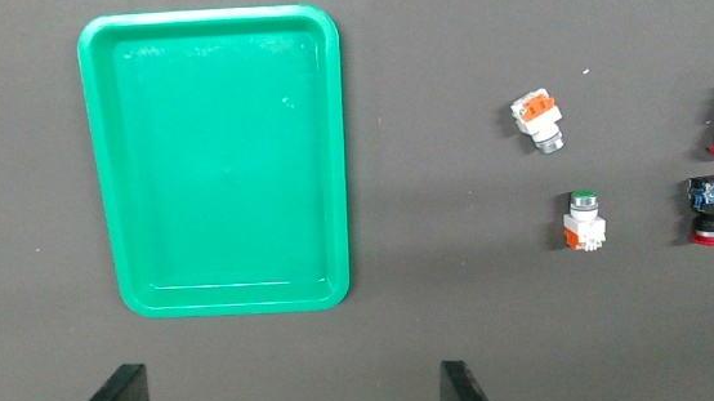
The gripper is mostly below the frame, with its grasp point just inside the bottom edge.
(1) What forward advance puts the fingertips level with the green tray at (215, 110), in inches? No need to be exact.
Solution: 15
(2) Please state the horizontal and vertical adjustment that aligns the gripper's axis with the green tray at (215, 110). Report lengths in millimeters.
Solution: 111 left, 133 up
